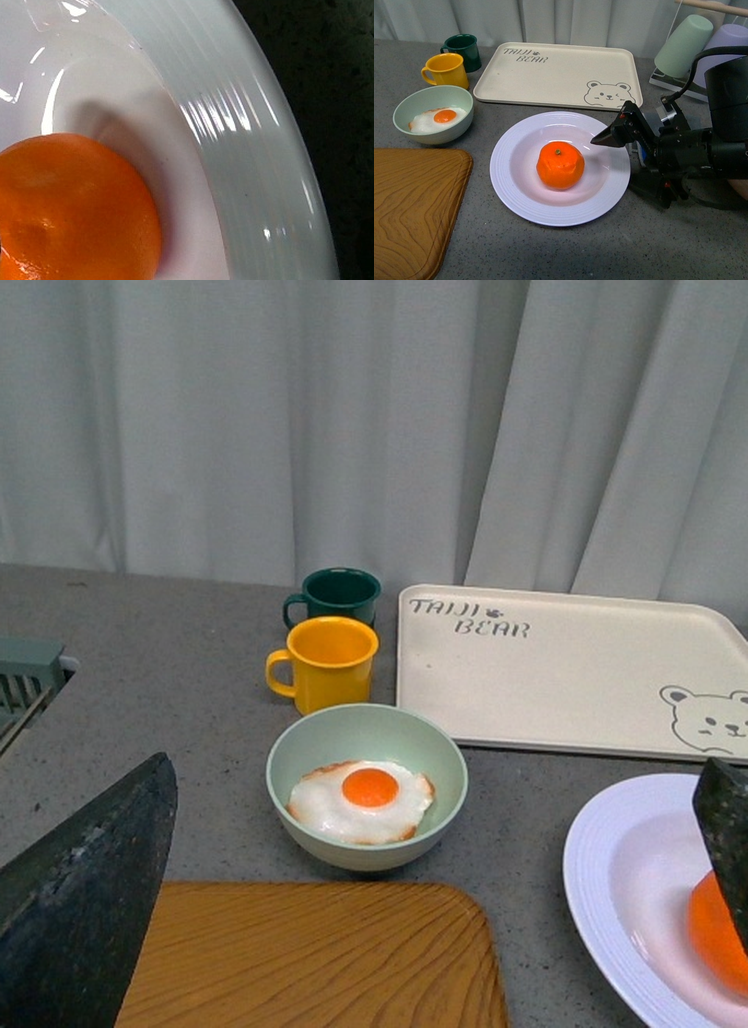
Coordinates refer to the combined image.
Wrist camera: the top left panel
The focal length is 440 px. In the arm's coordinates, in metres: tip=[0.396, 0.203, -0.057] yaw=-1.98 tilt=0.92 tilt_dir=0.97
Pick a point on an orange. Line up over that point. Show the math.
Orange: pixel (73, 239)
Going straight down, the gripper lands at: (270, 184)
Error right in the image ~ -0.035 m
Error up in the image ~ -0.020 m
Image right, in the arm's axes = (cos(yaw), sin(yaw)) = (cos(-1.98), sin(-1.98)) = (-0.398, -0.917)
Image up, in the arm's axes = (-sin(yaw), cos(yaw)) = (0.917, -0.398)
Move = error right * image right + error up * image up = -0.035 * (-0.398, -0.917) + (-0.020) * (0.917, -0.398) = (-0.004, 0.040) m
Goal = tip + move = (0.396, 0.203) + (-0.004, 0.040) = (0.392, 0.243) m
Length of the move = sqrt((-0.004)**2 + 0.040**2) = 0.040 m
Lined up before moving (within 0.02 m)? 0.040 >= 0.02, so no
